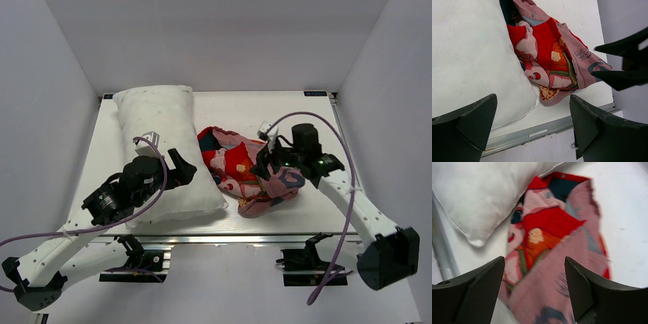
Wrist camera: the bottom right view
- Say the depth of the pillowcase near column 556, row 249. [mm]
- 271 mm
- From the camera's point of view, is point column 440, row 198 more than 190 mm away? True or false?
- True
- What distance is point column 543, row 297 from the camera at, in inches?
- 9.5 in
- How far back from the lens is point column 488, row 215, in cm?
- 29.2 cm
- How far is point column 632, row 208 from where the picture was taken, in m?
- 0.427 m
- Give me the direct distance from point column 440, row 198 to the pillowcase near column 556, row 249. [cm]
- 27.1 cm
